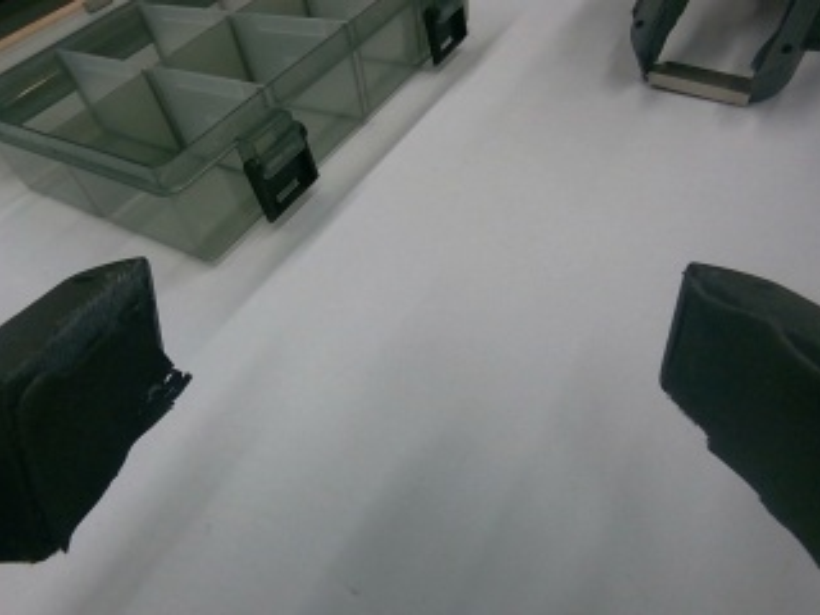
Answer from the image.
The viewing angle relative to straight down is 41 deg.
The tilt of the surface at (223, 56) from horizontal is 90 deg.
